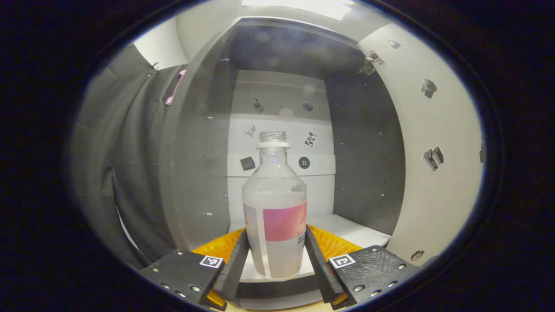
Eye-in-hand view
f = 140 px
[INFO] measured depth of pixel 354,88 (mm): 336
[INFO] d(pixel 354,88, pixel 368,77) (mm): 76
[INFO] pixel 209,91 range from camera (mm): 180
